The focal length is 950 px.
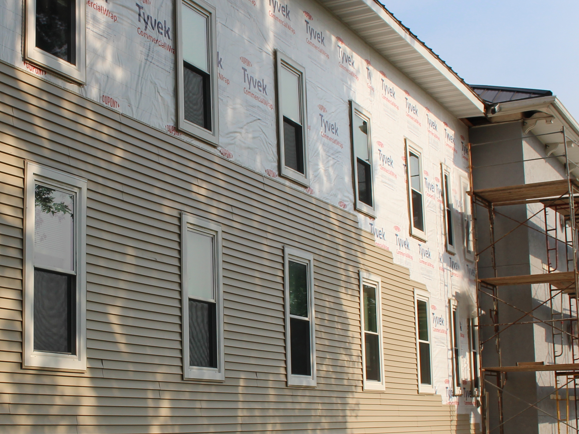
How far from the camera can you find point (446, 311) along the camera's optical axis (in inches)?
933

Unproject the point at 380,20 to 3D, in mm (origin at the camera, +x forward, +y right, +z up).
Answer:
(20066, 1819, 4011)

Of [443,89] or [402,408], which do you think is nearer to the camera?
[402,408]

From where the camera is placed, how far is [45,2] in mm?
10908

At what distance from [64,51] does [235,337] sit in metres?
5.18

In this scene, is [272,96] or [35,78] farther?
[272,96]

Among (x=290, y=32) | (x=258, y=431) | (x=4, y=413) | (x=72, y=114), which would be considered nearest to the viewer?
(x=4, y=413)

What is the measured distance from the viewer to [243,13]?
15.8m

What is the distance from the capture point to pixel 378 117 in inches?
828

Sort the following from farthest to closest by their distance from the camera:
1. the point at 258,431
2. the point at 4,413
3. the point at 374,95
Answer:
the point at 374,95 > the point at 258,431 > the point at 4,413

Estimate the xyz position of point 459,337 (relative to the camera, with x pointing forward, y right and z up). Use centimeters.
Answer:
(2435, 423, -304)

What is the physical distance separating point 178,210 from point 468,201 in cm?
1474

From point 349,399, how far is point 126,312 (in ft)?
23.8

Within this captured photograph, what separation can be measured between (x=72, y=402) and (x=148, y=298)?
208cm

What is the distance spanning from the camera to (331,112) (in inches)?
735

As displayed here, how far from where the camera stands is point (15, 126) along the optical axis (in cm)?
1008

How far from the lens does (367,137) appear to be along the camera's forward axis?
66.6 feet

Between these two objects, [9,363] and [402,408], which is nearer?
[9,363]

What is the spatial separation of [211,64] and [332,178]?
471 cm

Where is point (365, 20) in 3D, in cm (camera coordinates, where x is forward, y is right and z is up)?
(1993, 150, 399)

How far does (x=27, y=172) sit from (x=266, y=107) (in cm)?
658

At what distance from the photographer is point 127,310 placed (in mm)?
11624

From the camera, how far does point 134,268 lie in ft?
39.0
